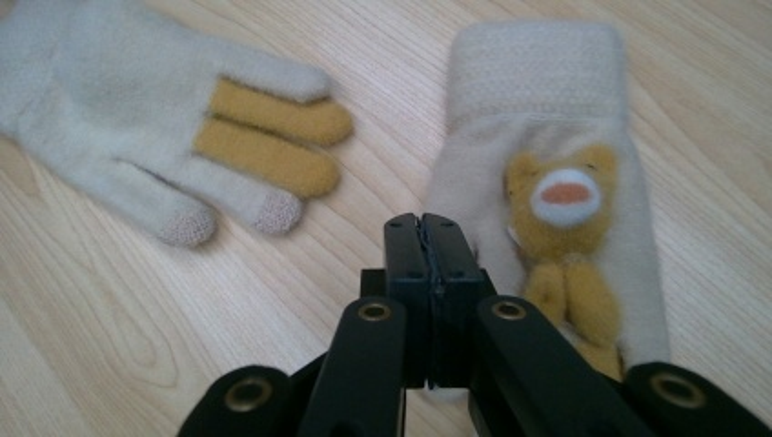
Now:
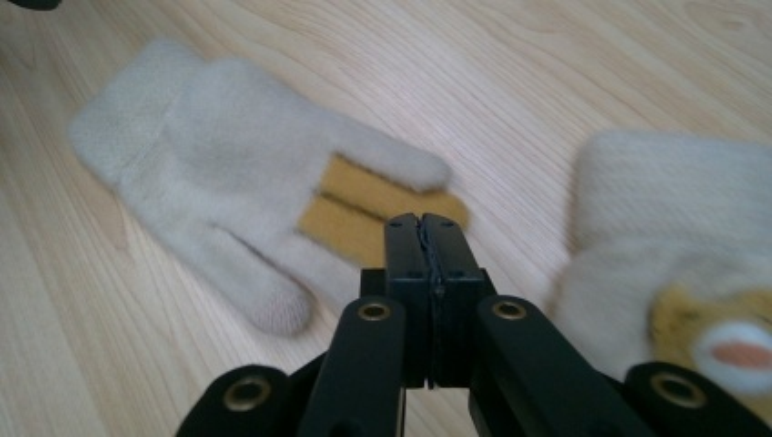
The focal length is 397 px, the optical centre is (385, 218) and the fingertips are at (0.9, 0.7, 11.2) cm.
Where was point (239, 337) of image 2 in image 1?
[154, 257]
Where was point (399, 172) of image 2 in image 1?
[282, 86]
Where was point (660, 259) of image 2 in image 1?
[510, 130]
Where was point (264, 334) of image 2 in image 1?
[173, 247]
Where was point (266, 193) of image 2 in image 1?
[161, 122]
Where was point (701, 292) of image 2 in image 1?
[547, 153]
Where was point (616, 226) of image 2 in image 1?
[475, 108]
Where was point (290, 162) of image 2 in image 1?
[178, 89]
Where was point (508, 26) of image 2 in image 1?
out of view
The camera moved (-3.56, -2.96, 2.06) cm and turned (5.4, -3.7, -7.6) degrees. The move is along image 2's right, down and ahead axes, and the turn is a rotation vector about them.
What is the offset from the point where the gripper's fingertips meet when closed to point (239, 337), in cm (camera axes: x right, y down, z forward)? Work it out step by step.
Match in image 1: (154, 257)
Lens distortion: small
Corrected for the turn = (154, 257) rotated by (-5.4, 3.7, 7.6) degrees = (180, 264)
Disparity in y = 264 − 337 = -73 px
Pixels from centre = 264 − 218 = 46 px
Depth = (focal length × move down − pixels from centre × move ahead) ÷ disparity = (397 × (-2.96) − 46 × 2.06) ÷ (-73) = (-1175.12 − 94.76) ÷ (-73) = -1269.88 ÷ (-73) = 17.4 cm
Right of the camera = (x − centre x) × depth ÷ focal length = (239 − 385) × 17.4 ÷ 397 = -6.4 cm
Down from the camera = (y − centre y) × depth ÷ focal length = (337 − 218) × 17.4 ÷ 397 = 5.2 cm
Offset = (right, down, depth) − fingertips = (-6.4, 5.2, 17.4) − (0.9, 0.7, 11.2) = (-7.3, 4.5, 6.2) cm
Between the fingers? no
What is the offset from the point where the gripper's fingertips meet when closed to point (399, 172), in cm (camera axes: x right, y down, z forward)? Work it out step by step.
Match in image 1: (282, 86)
Lens distortion: small
Corrected for the turn = (282, 86) rotated by (-5.4, 3.7, 7.6) degrees = (326, 118)
Disparity in x = 326 − 399 = -73 px
Pixels from centre = 326 − 385 = -59 px
Depth = (focal length × move right − pixels from centre × move ahead) ÷ disparity = (397 × (-3.56) − (-59) × 2.06) ÷ (-73) = (-1413.32 − (-121.54)) ÷ (-73) = -1291.78 ÷ (-73) = 17.7 cm
Right of the camera = (x − centre x) × depth ÷ focal length = (399 − 385) × 17.7 ÷ 397 = 0.6 cm
Down from the camera = (y − centre y) × depth ÷ focal length = (172 − 218) × 17.7 ÷ 397 = -2.1 cm
Offset = (right, down, depth) − fingertips = (0.6, -2.1, 17.7) − (0.9, 0.7, 11.2) = (-0.3, -2.8, 6.5) cm
Between the fingers? no
